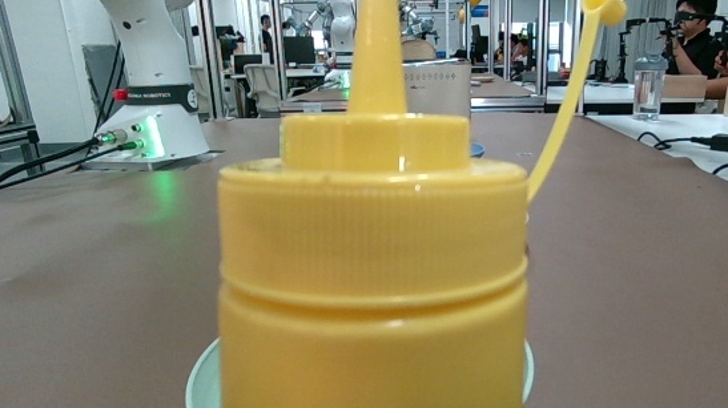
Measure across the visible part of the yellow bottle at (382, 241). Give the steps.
Real size ≈ 5.3 cm
Edges: (221, 241), (525, 241)
Size in pixels = 525 − 221 = 304 px
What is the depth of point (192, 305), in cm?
43.0
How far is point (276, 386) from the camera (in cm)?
8.4
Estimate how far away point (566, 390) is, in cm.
31.5
